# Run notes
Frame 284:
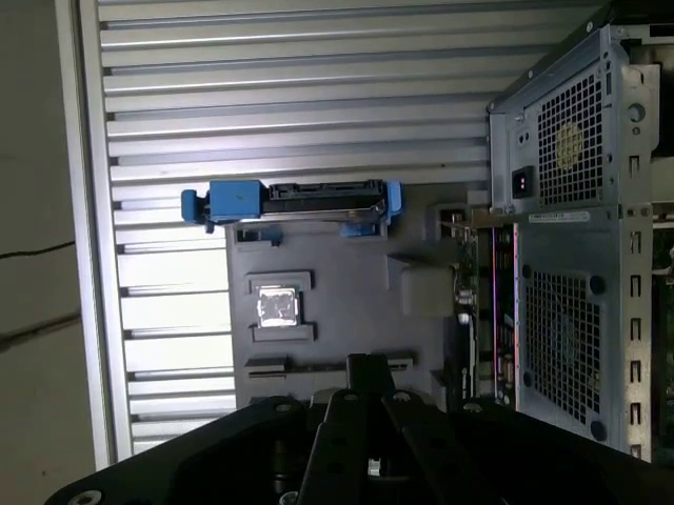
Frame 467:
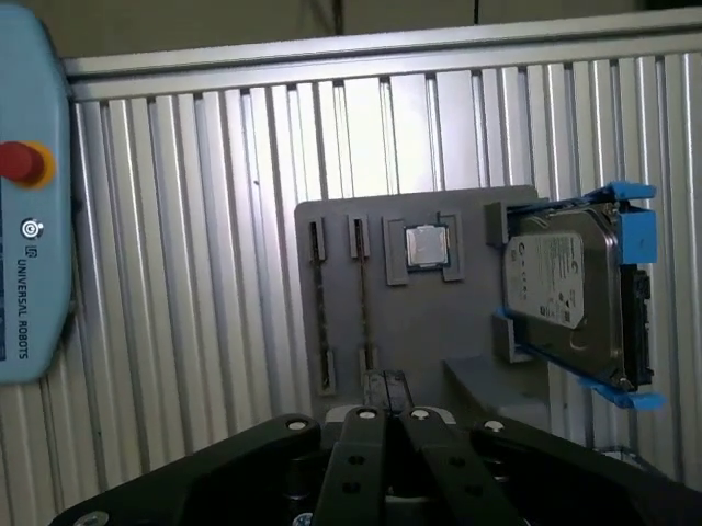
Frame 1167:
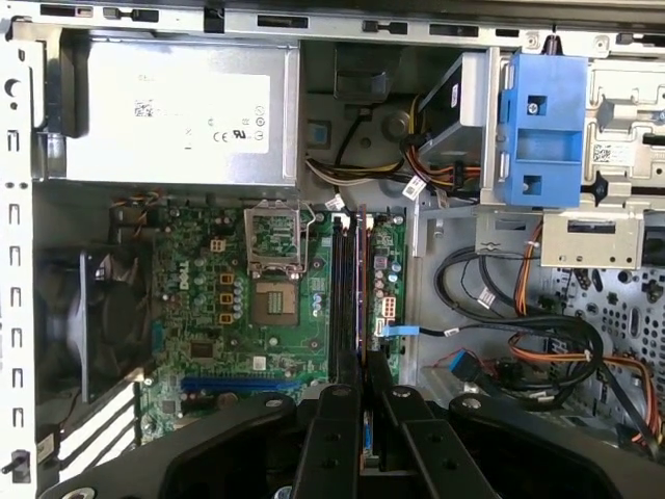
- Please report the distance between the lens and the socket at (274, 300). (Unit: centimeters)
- 37.9cm
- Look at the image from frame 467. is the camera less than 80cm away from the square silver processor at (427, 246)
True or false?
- True
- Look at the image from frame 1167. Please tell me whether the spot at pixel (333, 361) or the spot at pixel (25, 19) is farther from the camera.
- The spot at pixel (333, 361)
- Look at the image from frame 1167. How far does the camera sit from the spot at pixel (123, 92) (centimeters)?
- 22.5cm
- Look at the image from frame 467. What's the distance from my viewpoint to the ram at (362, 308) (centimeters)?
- 36.4cm
